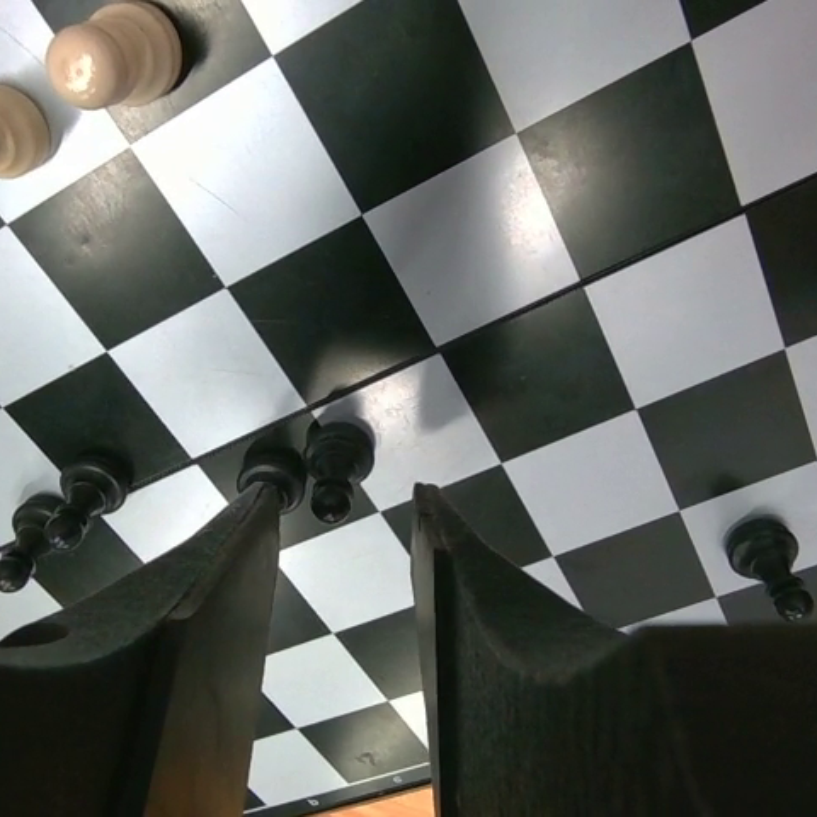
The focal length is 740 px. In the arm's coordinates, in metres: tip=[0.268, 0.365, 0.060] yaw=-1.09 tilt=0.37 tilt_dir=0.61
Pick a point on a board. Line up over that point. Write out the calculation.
Board: at (606, 242)
Spot straight below the gripper: (346, 479)
Offset right in the picture: about 0.050 m
Offset up in the picture: about 0.048 m
Picture right, in the arm's axes = (cos(yaw), sin(yaw)) = (cos(-1.09), sin(-1.09)) = (0.462, -0.887)
Picture up, in the arm's axes = (-sin(yaw), cos(yaw)) = (0.887, 0.462)
Move = offset right * picture right + offset up * picture up = 0.050 * (0.462, -0.887) + 0.048 * (0.887, 0.462) = (0.066, -0.022) m
New position = tip + move = (0.268, 0.365) + (0.066, -0.022) = (0.334, 0.343) m
Length of the move = sqrt(0.066^2 + (-0.022)^2) = 0.070 m
Lined up before the move (within 0.02 m)? 0.070 >= 0.02, so no
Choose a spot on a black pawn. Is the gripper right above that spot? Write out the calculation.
Black pawn: at (763, 548)
Spot straight below the gripper: (346, 479)
Offset right in the picture: about 0.096 m
Offset up in the picture: about -0.022 m
Picture right, in the arm's axes = (cos(yaw), sin(yaw)) = (cos(-1.09), sin(-1.09)) = (0.462, -0.887)
Picture up, in the arm's axes = (-sin(yaw), cos(yaw)) = (0.887, 0.462)
Move = offset right * picture right + offset up * picture up = 0.096 * (0.462, -0.887) + (-0.022) * (0.887, 0.462) = (0.025, -0.095) m
New position = tip + move = (0.268, 0.365) + (0.025, -0.095) = (0.293, 0.270) m
Length of the move = sqrt(0.025^2 + (-0.095)^2) = 0.098 m
Lined up (within 0.02 m)? 0.098 >= 0.02, so no
